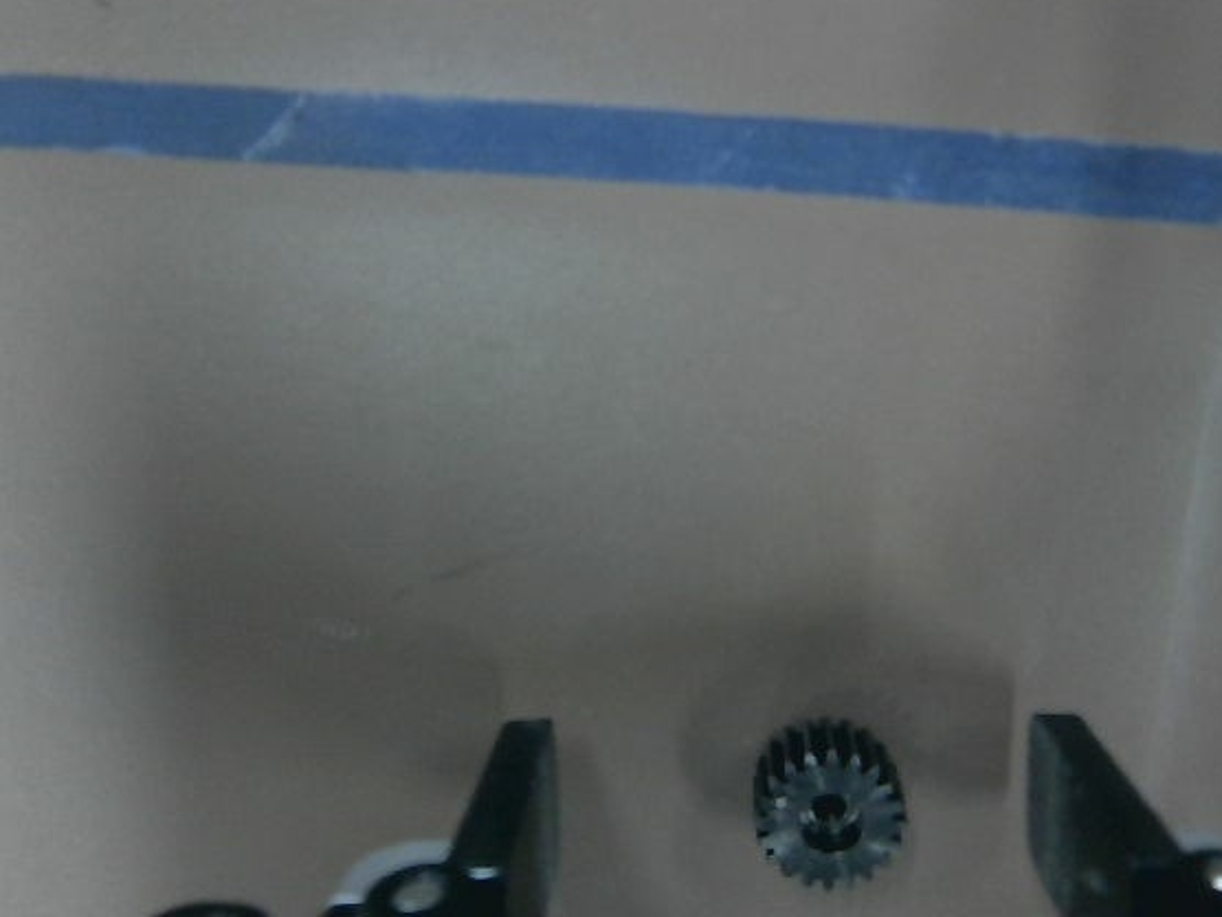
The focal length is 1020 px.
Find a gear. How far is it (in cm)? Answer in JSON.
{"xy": [827, 797], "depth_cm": 15.0}
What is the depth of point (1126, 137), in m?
0.139
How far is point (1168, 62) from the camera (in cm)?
13.7
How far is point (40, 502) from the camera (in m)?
0.153
